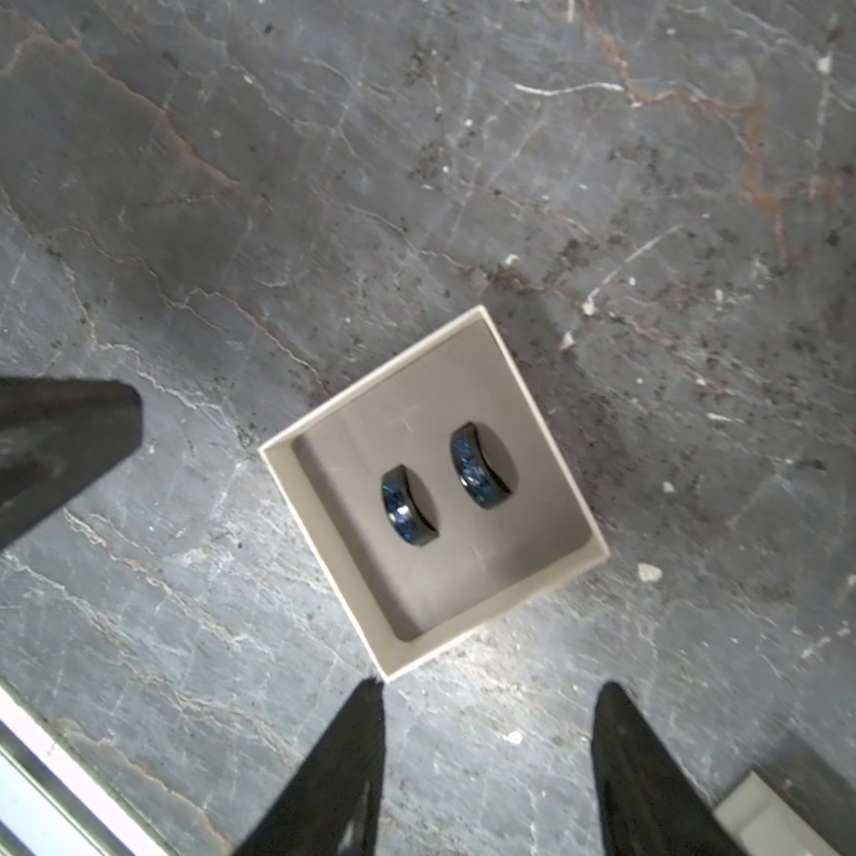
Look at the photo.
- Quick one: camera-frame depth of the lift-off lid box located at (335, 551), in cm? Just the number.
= 15.9
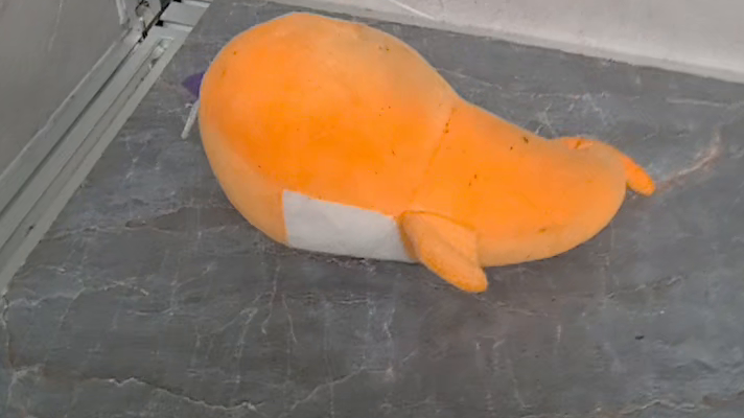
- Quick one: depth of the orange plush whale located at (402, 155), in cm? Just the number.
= 29.7
